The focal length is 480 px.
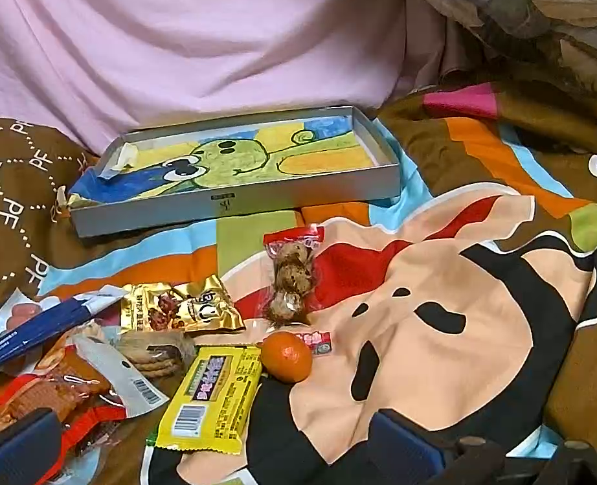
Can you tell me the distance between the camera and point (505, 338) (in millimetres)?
264

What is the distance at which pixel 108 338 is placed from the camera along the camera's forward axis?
0.365 metres

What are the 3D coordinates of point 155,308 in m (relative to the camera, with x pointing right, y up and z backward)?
(-0.124, -0.057, -0.405)

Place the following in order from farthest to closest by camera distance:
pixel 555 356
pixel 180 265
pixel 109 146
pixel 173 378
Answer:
pixel 109 146, pixel 180 265, pixel 173 378, pixel 555 356

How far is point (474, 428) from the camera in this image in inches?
8.95

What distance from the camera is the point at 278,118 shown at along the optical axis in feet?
2.283

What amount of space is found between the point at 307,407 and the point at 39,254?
354mm

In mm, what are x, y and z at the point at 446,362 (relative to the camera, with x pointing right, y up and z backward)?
(87, -66, -263)

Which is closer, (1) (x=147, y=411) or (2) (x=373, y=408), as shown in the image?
(2) (x=373, y=408)

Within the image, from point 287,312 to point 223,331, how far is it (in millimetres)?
56

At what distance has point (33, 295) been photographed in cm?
44.4

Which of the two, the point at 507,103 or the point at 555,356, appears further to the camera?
the point at 507,103

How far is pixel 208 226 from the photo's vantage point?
482 millimetres

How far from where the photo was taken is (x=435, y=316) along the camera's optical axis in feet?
0.981

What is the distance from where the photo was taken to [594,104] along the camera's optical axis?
495 millimetres

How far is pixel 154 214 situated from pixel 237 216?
0.283ft

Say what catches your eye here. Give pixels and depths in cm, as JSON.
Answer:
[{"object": "yellow bar", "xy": [212, 398], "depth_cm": 28.9}, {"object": "empty tray", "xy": [386, 184], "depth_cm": 48.9}]

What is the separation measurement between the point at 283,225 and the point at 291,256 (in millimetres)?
57
